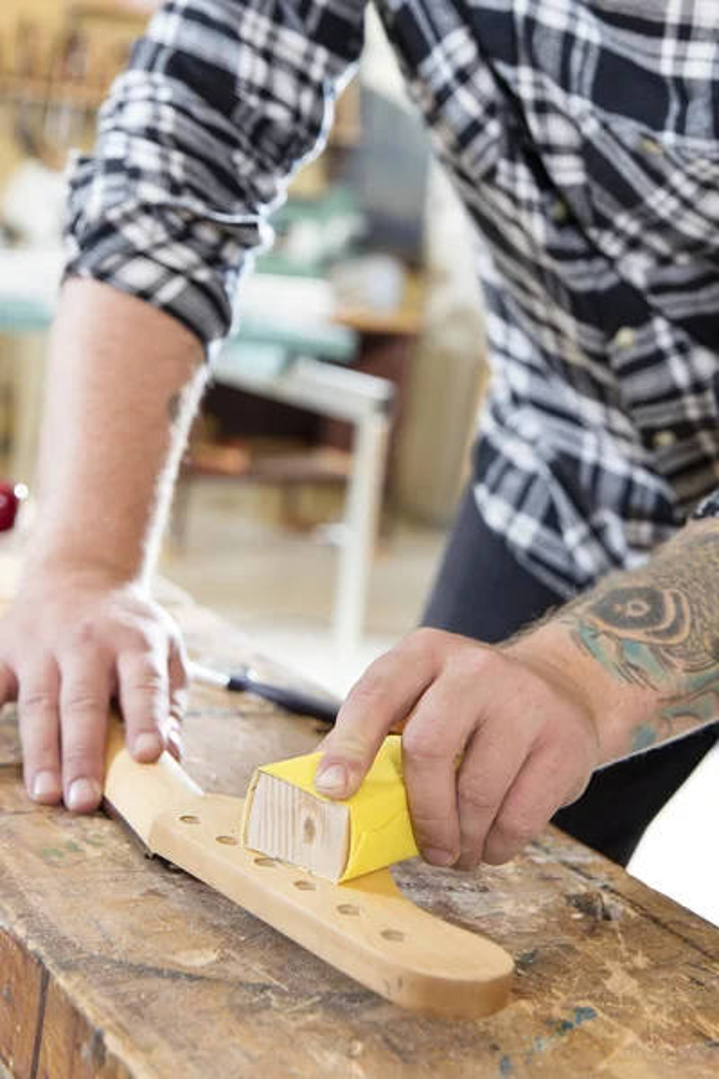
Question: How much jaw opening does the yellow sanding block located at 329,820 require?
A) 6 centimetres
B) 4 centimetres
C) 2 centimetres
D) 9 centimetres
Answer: A

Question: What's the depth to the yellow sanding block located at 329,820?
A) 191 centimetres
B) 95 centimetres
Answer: B

